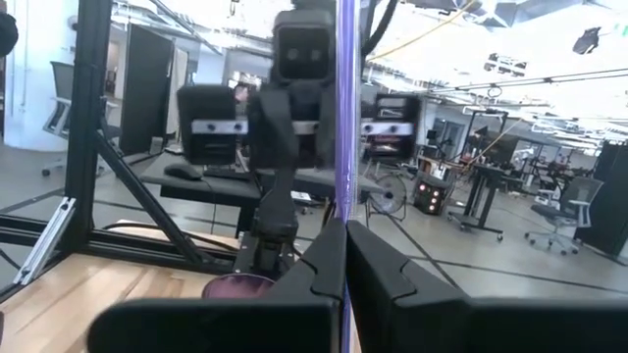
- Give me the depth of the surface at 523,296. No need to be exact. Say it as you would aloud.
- two hundred ninety-five centimetres
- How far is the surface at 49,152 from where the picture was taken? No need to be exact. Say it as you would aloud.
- three hundred fifty-eight centimetres
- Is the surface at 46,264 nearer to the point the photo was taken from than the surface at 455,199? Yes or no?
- yes
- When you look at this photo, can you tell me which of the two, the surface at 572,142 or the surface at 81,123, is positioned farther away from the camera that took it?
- the surface at 572,142
